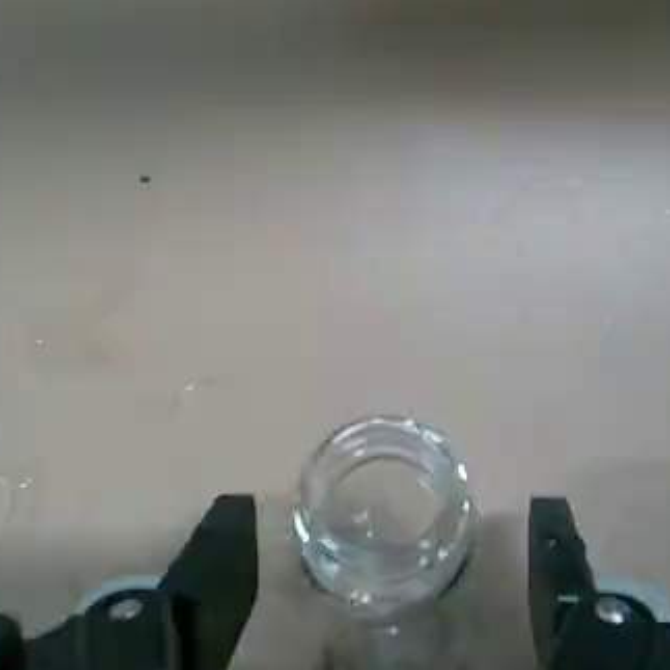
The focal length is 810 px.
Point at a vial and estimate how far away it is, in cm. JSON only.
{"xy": [384, 511], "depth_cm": 15.3}
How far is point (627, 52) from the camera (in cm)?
28.3
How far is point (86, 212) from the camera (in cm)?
23.6
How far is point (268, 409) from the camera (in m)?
0.20
